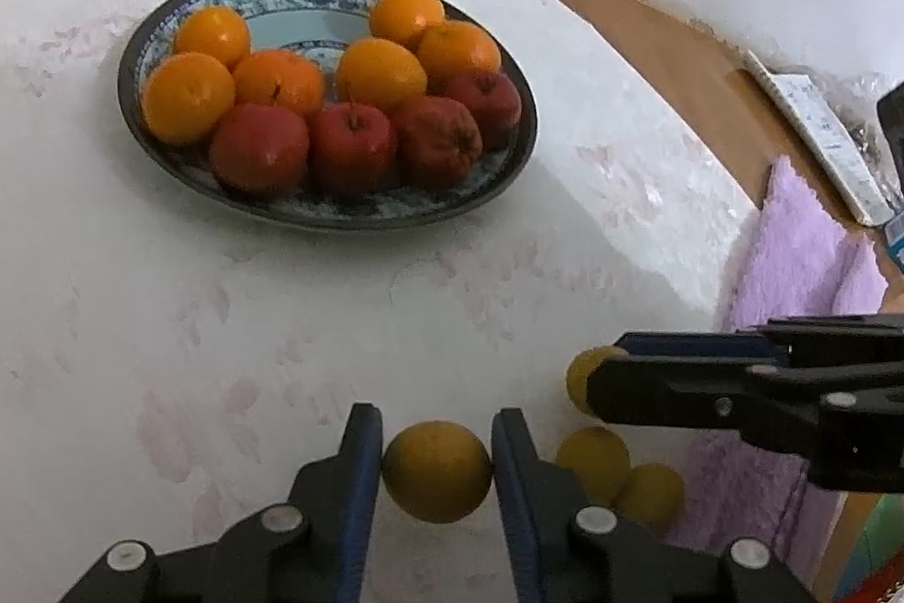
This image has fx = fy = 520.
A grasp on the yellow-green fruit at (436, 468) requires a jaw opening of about 0.025 m.
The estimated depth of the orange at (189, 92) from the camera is 0.141 m.
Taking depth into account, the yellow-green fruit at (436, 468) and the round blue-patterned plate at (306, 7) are 0.227 m apart.
